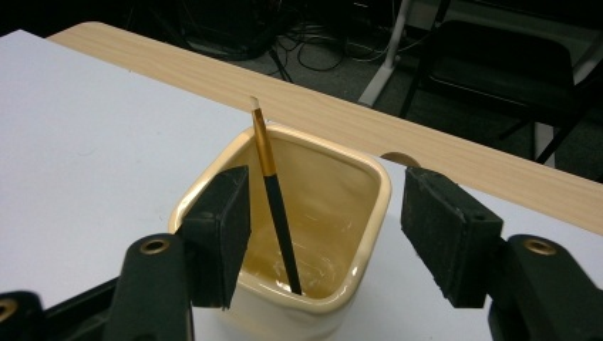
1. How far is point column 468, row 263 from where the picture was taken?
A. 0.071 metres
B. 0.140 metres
A.
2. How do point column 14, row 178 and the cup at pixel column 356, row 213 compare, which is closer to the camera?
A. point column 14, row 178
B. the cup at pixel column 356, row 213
B.
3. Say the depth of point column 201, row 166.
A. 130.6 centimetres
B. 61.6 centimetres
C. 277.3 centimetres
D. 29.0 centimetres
D.
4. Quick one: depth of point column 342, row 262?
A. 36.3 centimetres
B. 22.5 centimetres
B.
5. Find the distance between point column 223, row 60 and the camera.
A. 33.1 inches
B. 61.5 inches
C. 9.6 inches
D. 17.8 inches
B.
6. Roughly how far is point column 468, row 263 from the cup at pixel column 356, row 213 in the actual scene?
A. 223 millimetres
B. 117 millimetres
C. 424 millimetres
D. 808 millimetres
B.
